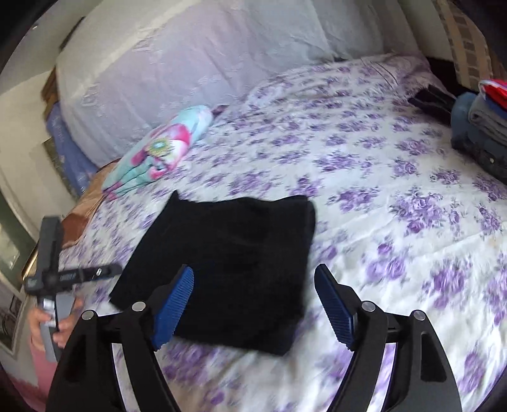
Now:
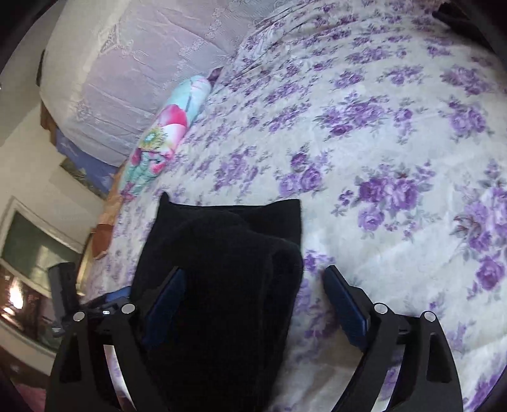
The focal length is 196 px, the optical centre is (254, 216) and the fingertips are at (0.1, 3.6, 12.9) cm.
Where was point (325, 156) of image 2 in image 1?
[320, 180]
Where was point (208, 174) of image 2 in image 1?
[221, 185]
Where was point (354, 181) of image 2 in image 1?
[337, 193]
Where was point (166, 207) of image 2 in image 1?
[176, 203]
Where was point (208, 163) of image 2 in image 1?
[221, 177]
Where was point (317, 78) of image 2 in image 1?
[314, 136]
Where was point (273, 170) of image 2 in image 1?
[284, 185]
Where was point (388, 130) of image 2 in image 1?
[356, 171]
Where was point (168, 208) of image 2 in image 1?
[178, 203]
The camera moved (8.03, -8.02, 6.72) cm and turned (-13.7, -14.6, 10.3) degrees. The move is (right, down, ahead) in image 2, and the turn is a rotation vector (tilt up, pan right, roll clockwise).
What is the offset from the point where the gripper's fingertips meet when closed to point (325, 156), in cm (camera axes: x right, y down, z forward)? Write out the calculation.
In image 1: (320, 180)
Lens distortion: small
Without the rotation = (320, 180) rotated by (13.7, 14.6, -10.3) degrees = (377, 100)
Disparity in y = 100 - 156 = -56 px
Pixels from centre = 100 - 216 = -116 px
Depth = (focal length * move down - pixels from centre * move ahead) / disparity = (196 * (-8.02) - (-116) * 6.72) / (-56) = (-1571.92 - (-779.52)) / (-56) = -792.4 / (-56) = 14.2 cm
Right of the camera ~ 5.6 cm
Down from the camera ~ -4.8 cm
From the fingertips = (right, down, depth) - fingertips = (5.6, -4.8, 14.2) - (0.1, 3.6, 12.9) = (5.5, -8.4, 1.3) cm
Between the fingers? no
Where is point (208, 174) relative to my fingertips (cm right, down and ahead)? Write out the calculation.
In image 1: (221, 185)
Lens distortion: small
Without the rotation = (221, 185) rotated by (13.7, 14.6, -10.3) degrees = (261, 137)
Disparity in x = 261 - 208 = 53 px
Pixels from centre = 261 - 254 = 7 px
Depth = (focal length * move right - pixels from centre * move ahead) / disparity = (196 * 8.03 - 7 * 6.72) / 53 = (1573.88 - 47.04) / 53 = 1526.84 / 53 = 28.8 cm
Right of the camera ~ -6.9 cm
Down from the camera ~ -6.4 cm
From the fingertips = (right, down, depth) - fingertips = (-6.9, -6.4, 28.8) - (0.1, 3.6, 12.9) = (-7.0, -10.0, 15.9) cm
Between the fingers? no
